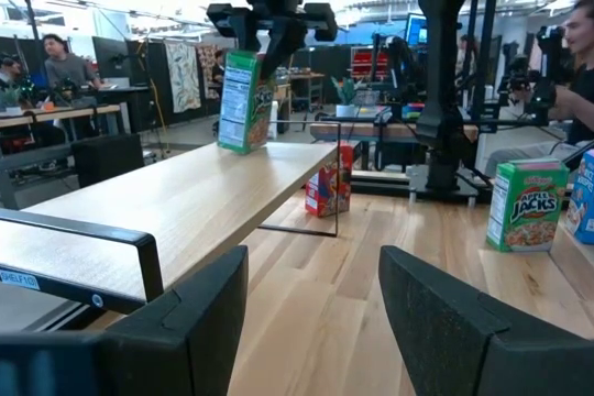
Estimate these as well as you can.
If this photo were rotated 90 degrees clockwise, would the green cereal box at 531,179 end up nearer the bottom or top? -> bottom
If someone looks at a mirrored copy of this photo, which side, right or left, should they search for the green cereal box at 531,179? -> left
